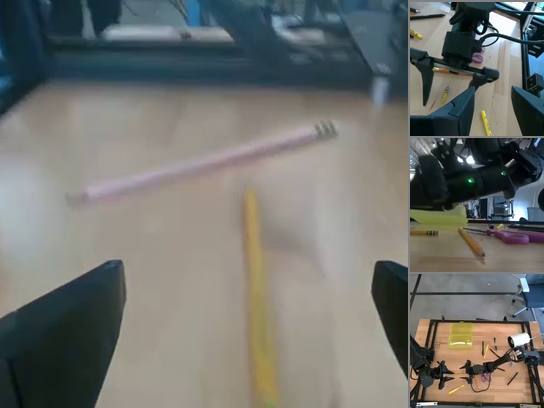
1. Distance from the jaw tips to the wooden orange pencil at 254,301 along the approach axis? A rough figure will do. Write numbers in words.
two inches
